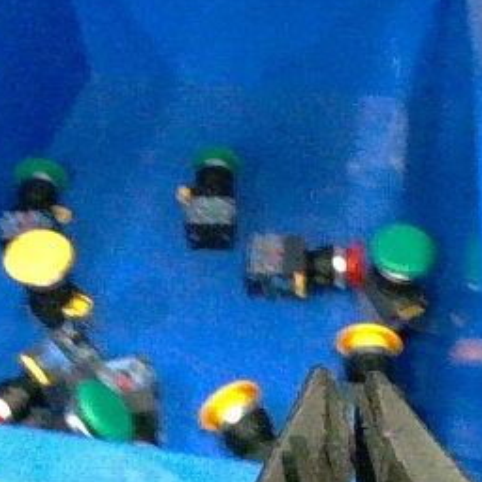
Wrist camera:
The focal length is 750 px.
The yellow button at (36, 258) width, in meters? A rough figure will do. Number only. 0.04
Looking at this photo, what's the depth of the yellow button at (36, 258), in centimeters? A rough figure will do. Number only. 47
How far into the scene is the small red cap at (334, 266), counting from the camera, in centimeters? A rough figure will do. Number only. 49
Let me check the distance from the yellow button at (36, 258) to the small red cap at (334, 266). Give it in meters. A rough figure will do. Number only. 0.19
